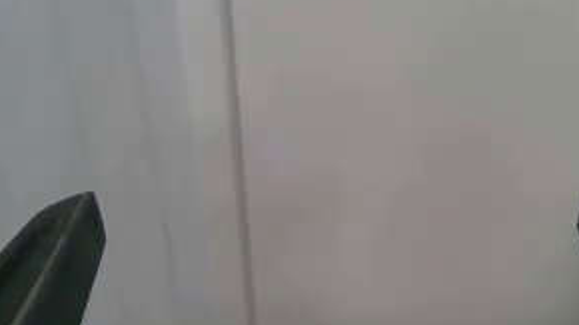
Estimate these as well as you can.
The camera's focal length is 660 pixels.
<question>In this picture, how far from the camera is the spot at [558, 266]? Tell me briefly.</question>
<answer>About 0.616 meters from the camera.</answer>
<question>Compute the depth difference, the spot at [504, 298] minus the spot at [488, 38]. Answer in a sentence.</question>
<answer>That's about 0.121 meters.</answer>
<question>Tell me the distance between the camera and the spot at [414, 150]. Tell me briefly.</question>
<answer>0.565 meters from the camera.</answer>
<question>Report the depth value at the spot at [302, 34]. Answer in a sentence.</question>
<answer>I'd say 0.524 meters.</answer>
<question>Give the depth of the spot at [260, 320] relative to the camera. Tell me briefly.</question>
<answer>Approximately 0.655 meters.</answer>
